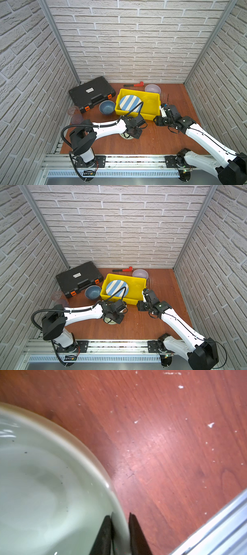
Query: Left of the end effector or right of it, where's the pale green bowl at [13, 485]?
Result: left
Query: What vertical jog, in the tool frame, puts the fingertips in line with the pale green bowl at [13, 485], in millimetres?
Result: up: 8
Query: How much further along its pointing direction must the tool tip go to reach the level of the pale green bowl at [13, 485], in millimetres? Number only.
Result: 26
